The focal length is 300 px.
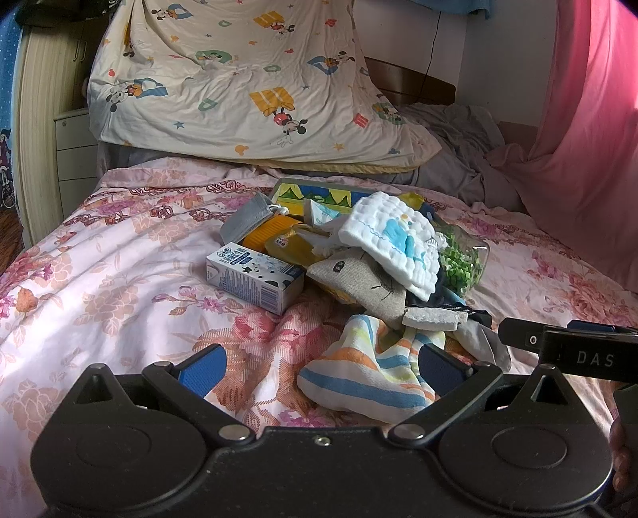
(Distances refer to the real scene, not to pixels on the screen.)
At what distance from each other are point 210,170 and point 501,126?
1.283m

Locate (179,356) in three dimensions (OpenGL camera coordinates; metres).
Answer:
(-0.130, -0.074, -0.243)

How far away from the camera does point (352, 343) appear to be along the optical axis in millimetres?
234

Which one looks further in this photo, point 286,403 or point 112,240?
point 112,240

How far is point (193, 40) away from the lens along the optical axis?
73.6 centimetres

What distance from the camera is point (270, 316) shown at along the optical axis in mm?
332

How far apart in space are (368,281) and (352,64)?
91.9cm

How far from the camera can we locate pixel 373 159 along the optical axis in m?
0.764

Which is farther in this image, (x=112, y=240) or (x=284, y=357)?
(x=112, y=240)

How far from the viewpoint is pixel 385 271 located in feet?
1.037

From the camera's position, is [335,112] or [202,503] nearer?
[202,503]

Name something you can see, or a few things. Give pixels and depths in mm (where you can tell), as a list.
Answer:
- striped cloth [370,378]: 202 mm
- printed box [314,197]
- linen pouch [359,279]: 295 mm
- small carton [255,276]: 328 mm

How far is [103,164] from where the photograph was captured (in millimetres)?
644

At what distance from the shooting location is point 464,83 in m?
1.309

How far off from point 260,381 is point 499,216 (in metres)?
0.939

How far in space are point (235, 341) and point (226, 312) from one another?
0.147 feet

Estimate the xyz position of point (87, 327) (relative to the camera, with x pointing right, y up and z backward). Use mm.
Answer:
(-244, -54, -238)

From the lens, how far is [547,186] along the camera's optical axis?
0.820 m
